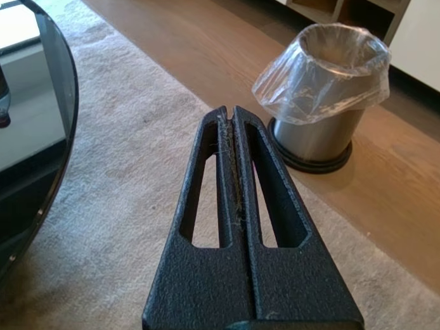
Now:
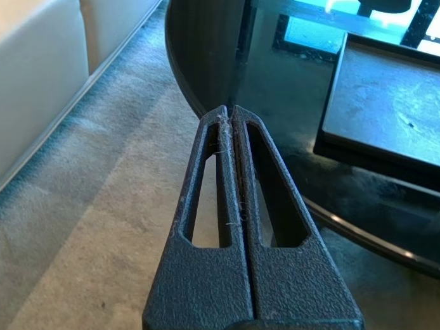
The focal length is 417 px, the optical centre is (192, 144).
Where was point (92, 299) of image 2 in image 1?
out of view
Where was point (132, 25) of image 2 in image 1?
out of view
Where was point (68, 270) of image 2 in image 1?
out of view
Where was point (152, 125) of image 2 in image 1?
out of view
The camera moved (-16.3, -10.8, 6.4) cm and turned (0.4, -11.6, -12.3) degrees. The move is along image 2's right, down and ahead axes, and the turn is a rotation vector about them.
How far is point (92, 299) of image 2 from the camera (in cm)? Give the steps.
Same point in image 1: out of view, so can't triangulate
Estimated depth ≈ 81.0 cm
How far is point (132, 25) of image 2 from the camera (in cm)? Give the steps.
Same point in image 1: out of view, so can't triangulate
Estimated depth ≈ 116.3 cm
